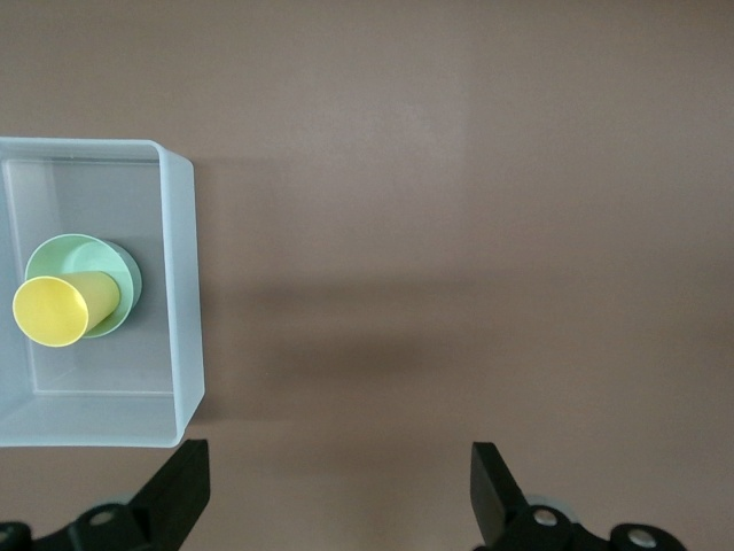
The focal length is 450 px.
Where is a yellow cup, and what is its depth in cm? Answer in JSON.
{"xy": [57, 309], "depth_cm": 47.5}
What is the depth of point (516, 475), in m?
0.607
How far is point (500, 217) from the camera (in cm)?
53.9
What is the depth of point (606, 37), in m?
0.501
